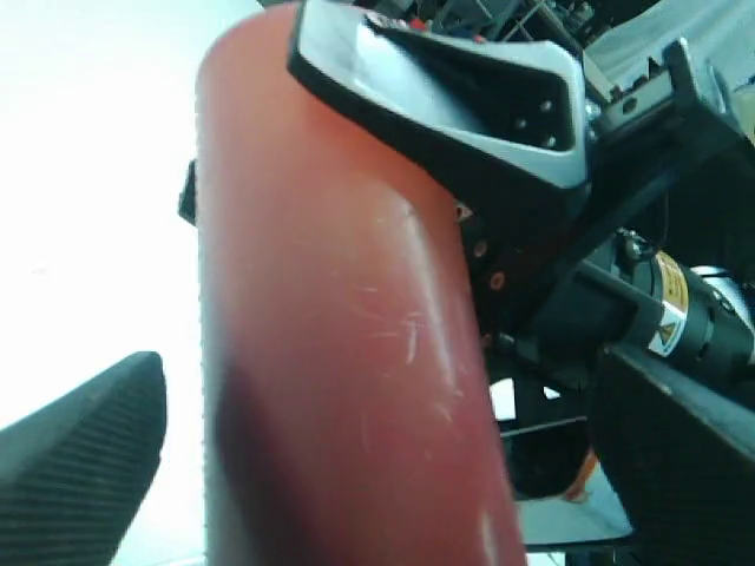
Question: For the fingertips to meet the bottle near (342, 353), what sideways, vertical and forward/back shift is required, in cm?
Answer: 0.7 centimetres left; 2.0 centimetres up; 1.0 centimetres back

